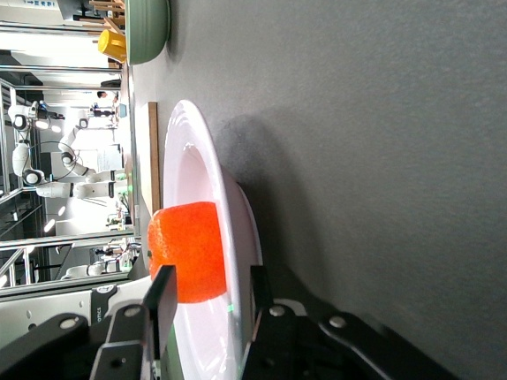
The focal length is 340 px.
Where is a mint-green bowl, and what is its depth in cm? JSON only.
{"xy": [147, 11], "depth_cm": 43.9}
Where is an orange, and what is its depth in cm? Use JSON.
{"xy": [184, 233], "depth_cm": 19.6}
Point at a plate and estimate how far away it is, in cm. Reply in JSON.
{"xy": [213, 329], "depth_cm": 25.4}
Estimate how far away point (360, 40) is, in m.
0.113
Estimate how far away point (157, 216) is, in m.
0.217
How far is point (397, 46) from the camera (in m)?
0.099
